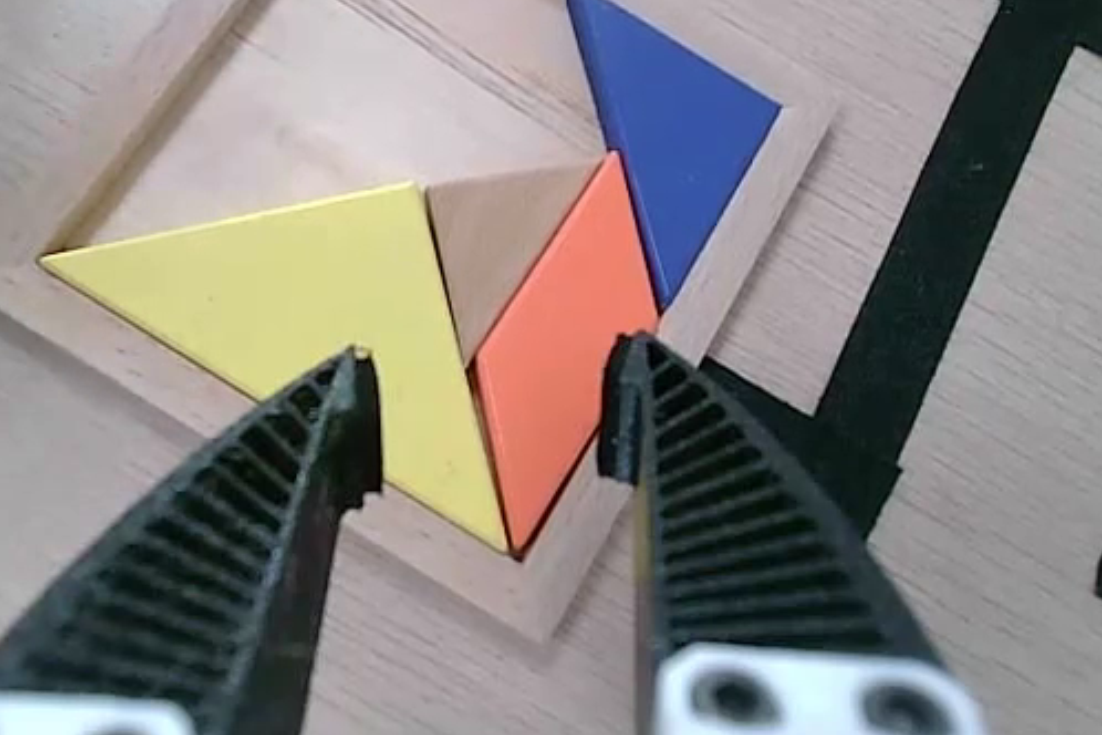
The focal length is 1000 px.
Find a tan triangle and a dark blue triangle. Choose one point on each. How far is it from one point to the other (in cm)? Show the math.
Tan triangle: at (496, 222), depth ~ 18.7 cm
Dark blue triangle: at (687, 127), depth ~ 19.7 cm
Difference in the image plane ~ 4.2 cm
Depth difference = 19.7 - 18.7 = 1.0 cm
Straight-line distance = sqrt(difference in the image plane**2 + depth difference**2) = sqrt(4.2**2 + 1.0**2) = 4.3 cm
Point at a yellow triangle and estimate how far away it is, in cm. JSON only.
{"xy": [260, 295], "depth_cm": 18.1}
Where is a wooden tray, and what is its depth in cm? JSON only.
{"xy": [368, 34], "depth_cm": 20.0}
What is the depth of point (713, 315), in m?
0.189
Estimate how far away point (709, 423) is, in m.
0.110
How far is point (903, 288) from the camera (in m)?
0.202
